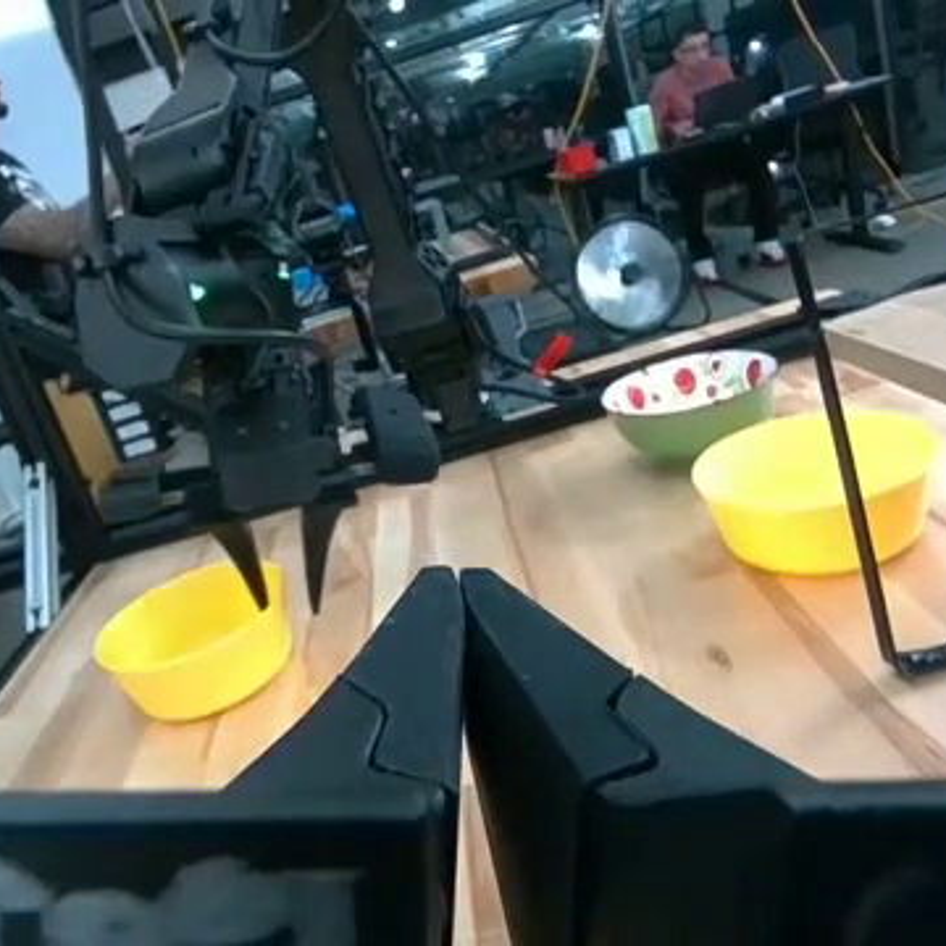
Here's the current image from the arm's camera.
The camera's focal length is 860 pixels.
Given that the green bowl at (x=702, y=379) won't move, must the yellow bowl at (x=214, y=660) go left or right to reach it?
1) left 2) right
2
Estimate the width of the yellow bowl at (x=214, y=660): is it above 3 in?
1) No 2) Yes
2
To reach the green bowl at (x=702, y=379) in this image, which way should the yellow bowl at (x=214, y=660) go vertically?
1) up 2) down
1
